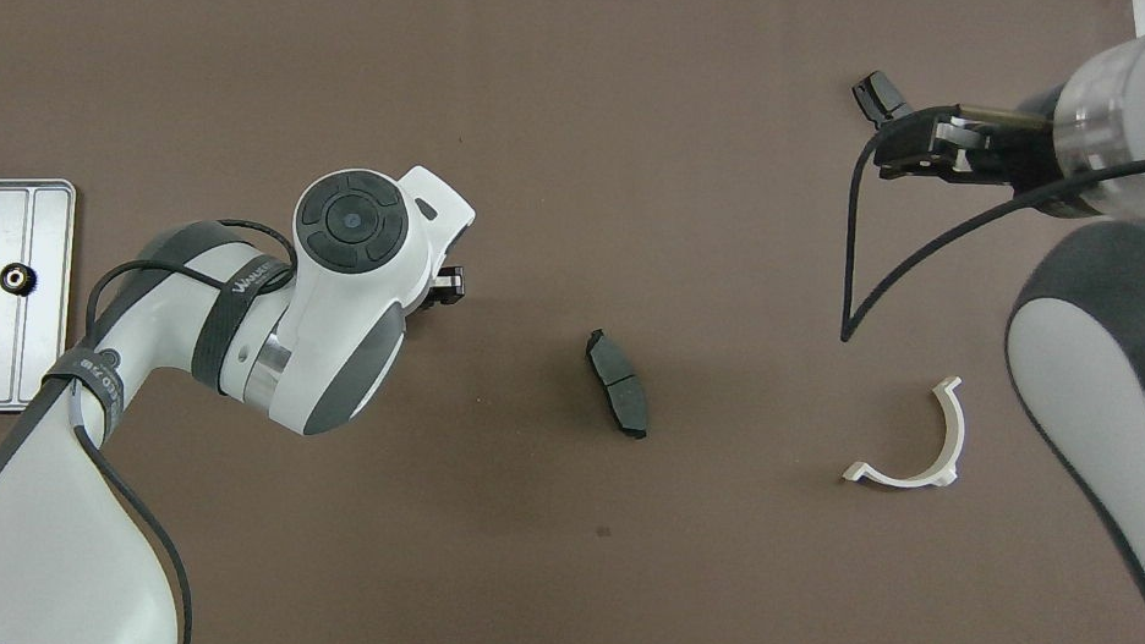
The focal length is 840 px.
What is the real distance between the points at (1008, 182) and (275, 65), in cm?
70.0
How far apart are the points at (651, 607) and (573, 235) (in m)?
0.389
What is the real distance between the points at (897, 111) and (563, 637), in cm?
65.4
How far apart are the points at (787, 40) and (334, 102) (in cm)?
50.2
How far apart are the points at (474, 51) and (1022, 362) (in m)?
0.690
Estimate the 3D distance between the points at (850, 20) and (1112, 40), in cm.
29.0
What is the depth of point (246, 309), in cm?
54.3
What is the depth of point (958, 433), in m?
0.852
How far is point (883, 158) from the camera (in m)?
0.530
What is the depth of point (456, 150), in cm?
90.2
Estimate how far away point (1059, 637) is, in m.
0.836
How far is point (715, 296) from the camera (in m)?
0.885
